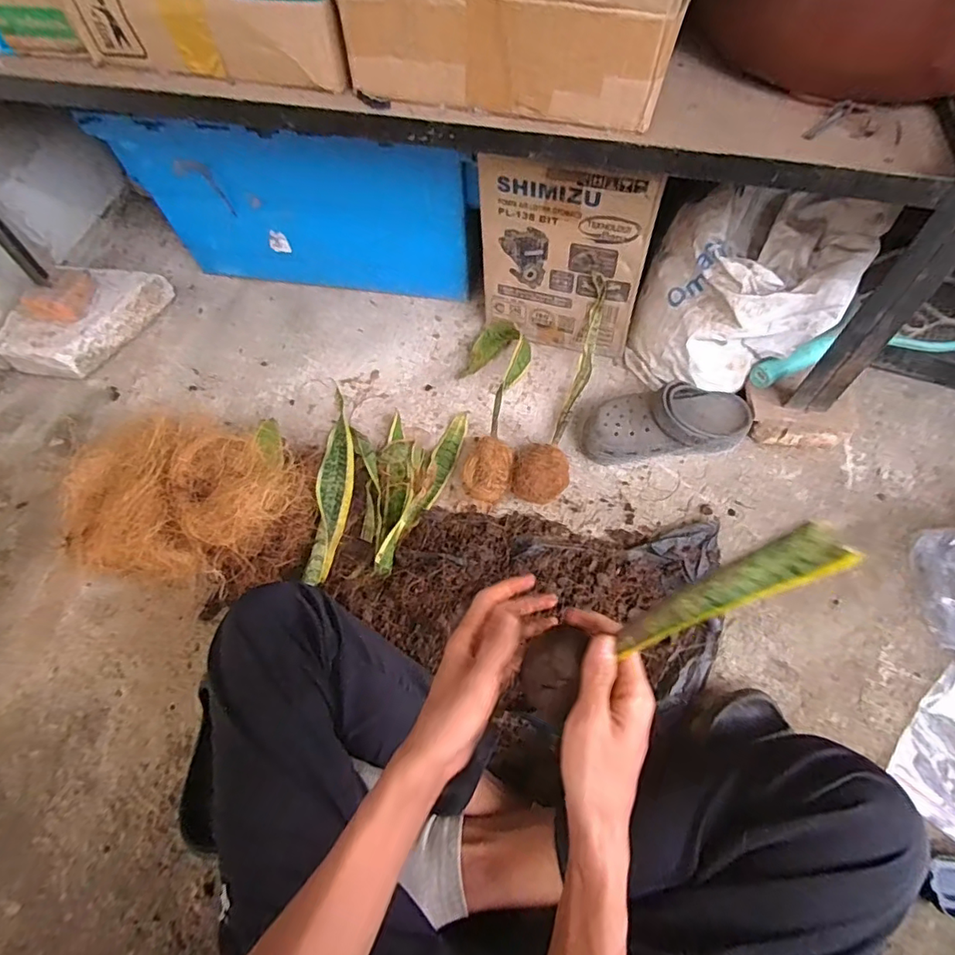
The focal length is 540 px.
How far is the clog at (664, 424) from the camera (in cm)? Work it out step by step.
Edge pixels: (579, 432), (752, 412)
Real span ≈ 25.2 cm
Apparent span = √((752 − 579)² + (432 − 412)²) = 174 px
Distance = focal length × real span ÷ apparent span = 540 × 25.2 ÷ 174 = 78.2 cm
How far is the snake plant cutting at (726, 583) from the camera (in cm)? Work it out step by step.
Edge pixels: (615, 651), (862, 553)
Real span ≈ 15.0 cm
Apparent span = √((862 − 615)² + (651 − 553)²) = 266 px
Distance = focal length × real span ÷ apparent span = 540 × 15.0 ÷ 266 = 30.5 cm
